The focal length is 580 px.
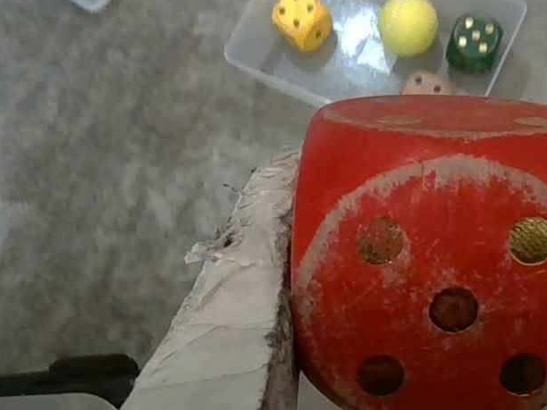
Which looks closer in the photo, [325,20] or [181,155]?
[325,20]

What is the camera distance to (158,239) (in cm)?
67.4

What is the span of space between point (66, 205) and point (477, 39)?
0.489m

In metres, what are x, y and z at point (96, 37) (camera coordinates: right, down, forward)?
(-0.202, -0.197, 0.733)

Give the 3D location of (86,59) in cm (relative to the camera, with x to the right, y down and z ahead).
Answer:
(-21.4, -17.1, 73.2)

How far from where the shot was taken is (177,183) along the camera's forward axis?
678mm

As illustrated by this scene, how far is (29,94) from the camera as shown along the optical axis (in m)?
0.744

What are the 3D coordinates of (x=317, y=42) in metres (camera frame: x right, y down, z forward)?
(0.050, -0.179, 0.641)

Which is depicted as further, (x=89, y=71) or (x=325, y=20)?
(x=89, y=71)

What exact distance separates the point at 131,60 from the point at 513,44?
438 mm

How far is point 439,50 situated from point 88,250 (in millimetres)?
448

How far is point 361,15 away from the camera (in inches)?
25.59

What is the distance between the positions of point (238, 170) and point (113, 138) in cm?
15.3

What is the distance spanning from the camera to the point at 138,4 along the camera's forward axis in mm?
726

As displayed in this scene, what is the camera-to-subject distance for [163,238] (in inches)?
26.49

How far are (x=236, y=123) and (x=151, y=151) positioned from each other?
10.2cm

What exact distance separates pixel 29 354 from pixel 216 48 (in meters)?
0.398

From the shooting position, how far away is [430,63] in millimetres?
616

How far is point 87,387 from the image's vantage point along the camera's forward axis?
40.5 cm

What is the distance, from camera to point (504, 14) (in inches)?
21.63
